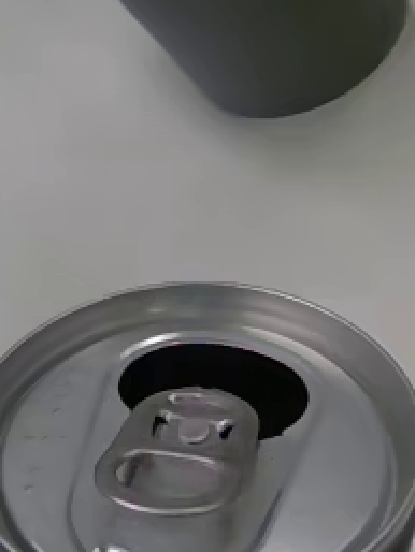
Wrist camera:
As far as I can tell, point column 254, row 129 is 55.5 centimeters from the camera.
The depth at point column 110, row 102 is 62.3 centimeters.
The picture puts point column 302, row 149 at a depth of 53.4 centimeters.
